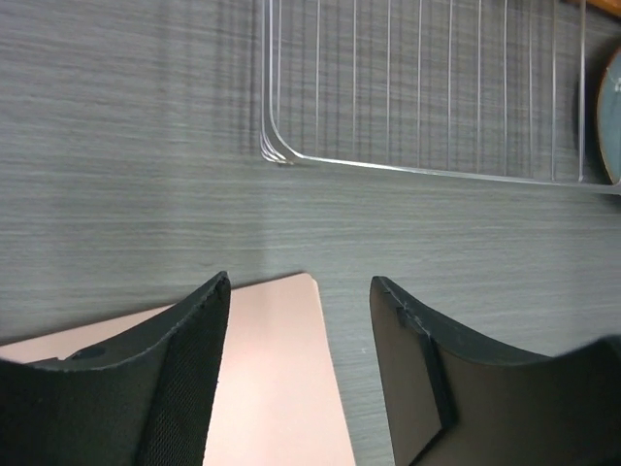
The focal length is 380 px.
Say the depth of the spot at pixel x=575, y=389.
4.3 cm
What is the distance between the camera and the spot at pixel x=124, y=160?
26.3 cm
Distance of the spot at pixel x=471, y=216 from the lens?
35.3 cm
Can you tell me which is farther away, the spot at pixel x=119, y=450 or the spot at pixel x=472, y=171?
The spot at pixel x=472, y=171
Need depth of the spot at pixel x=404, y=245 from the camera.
33.1 cm
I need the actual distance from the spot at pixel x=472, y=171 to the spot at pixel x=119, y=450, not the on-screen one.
35.6 cm
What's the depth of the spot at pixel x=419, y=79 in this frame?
33.7 cm
